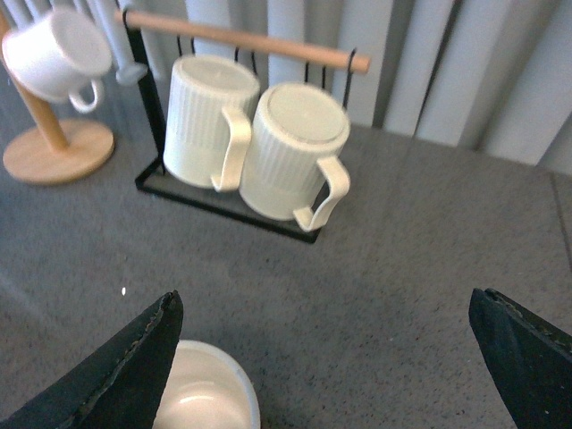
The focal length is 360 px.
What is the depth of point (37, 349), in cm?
29.7
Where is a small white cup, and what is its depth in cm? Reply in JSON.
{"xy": [300, 127], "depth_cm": 27.6}
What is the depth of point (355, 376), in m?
0.292
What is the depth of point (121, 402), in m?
0.070
